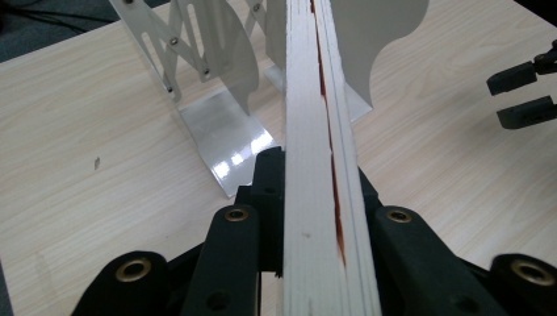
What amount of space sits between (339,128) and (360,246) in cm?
3.5

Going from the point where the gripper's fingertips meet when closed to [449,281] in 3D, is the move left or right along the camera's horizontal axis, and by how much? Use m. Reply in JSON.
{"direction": "right", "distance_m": 0.023}

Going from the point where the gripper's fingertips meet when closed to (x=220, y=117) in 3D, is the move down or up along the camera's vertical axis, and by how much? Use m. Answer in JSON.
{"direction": "up", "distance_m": 0.058}

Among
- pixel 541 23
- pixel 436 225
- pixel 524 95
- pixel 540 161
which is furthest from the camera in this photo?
pixel 541 23

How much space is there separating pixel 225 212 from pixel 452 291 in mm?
54

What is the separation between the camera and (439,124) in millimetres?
368

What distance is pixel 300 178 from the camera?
75 mm

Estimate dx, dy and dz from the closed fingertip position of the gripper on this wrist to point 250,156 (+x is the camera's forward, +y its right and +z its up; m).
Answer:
(0.224, -0.043, 0.010)

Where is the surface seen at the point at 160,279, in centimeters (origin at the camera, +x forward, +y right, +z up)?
(6.1, -2.5, -2.6)

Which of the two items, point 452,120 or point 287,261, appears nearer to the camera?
point 287,261

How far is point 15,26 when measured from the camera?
49.09 inches

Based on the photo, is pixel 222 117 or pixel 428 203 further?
pixel 222 117

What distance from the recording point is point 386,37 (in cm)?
29.8

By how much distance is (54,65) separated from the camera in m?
0.389

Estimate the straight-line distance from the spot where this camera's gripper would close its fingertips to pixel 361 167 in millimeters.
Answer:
239

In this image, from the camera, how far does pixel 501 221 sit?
312mm

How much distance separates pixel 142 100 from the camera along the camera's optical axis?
0.368m

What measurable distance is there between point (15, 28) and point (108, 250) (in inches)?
59.99

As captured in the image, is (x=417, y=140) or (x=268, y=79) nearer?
(x=417, y=140)

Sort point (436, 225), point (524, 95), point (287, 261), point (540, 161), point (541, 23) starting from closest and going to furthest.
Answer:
1. point (287, 261)
2. point (436, 225)
3. point (540, 161)
4. point (524, 95)
5. point (541, 23)

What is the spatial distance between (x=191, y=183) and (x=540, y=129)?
44.8cm

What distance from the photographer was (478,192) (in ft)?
1.073

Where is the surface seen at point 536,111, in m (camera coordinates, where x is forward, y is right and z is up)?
(0.262, 0.239, 0.043)

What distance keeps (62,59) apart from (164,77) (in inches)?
7.76

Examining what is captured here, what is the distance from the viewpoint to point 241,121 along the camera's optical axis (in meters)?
0.358

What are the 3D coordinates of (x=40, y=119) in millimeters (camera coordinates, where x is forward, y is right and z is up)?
(350, -296, 48)
